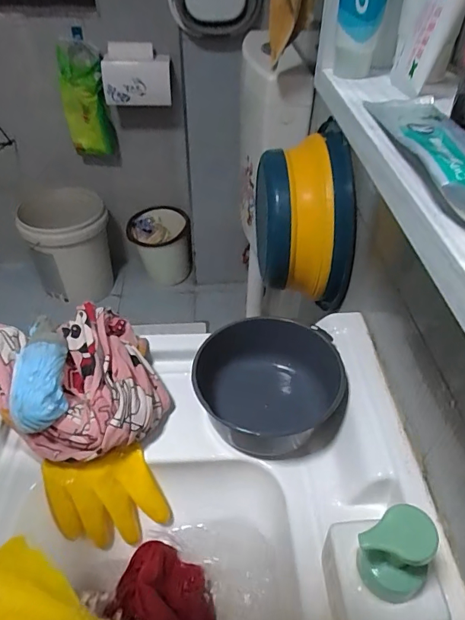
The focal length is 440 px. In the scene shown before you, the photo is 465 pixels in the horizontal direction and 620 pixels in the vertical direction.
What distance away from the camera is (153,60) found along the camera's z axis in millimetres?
1314

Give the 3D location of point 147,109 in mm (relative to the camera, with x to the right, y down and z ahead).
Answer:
(-283, -671, 1489)

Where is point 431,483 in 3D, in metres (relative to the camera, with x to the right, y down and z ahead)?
(0.182, 0.159, 0.405)

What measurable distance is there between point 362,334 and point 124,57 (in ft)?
3.876

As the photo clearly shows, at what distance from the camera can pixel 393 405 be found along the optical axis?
474 millimetres

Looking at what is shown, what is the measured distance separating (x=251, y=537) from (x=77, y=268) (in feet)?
4.297

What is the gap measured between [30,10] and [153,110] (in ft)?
1.454

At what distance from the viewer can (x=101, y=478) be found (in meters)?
0.473

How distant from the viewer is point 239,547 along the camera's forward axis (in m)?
0.482

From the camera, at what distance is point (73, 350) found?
1.663ft

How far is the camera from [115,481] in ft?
1.565

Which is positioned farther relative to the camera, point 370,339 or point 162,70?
point 162,70

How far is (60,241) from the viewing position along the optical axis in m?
1.533

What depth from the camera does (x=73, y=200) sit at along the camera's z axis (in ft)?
5.210

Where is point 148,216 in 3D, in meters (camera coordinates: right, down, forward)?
(-0.337, -0.375, 1.784)

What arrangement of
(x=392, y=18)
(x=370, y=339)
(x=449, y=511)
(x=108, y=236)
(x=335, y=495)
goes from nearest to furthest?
(x=392, y=18)
(x=449, y=511)
(x=335, y=495)
(x=370, y=339)
(x=108, y=236)

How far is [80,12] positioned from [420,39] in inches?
53.21

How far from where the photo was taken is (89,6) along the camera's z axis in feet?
4.175

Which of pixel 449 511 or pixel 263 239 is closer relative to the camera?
pixel 449 511

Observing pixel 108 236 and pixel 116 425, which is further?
pixel 108 236

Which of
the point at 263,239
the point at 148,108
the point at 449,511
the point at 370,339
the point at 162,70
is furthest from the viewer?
the point at 148,108

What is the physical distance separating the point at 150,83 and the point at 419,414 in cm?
128.9

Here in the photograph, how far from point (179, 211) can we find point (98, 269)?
396 millimetres
